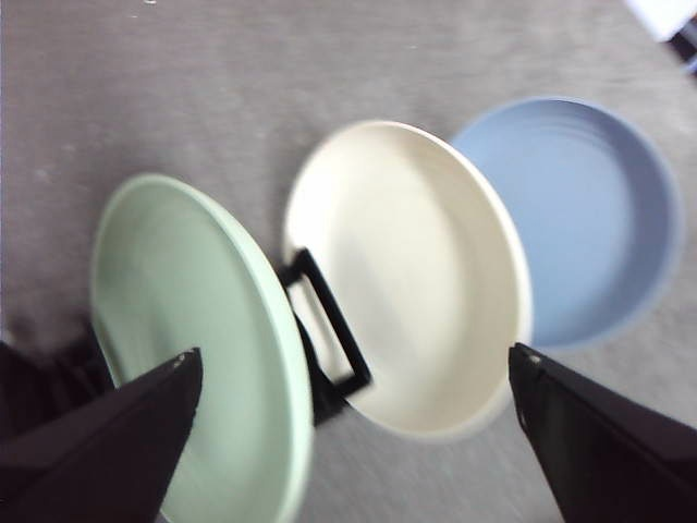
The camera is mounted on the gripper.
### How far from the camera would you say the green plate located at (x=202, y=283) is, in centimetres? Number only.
26.7

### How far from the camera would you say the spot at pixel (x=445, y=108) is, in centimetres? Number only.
57.2

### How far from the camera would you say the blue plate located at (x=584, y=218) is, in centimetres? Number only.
39.1

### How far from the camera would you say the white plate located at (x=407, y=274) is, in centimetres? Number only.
33.3

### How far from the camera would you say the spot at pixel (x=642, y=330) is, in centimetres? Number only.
52.1

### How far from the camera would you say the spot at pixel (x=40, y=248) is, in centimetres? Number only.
37.4

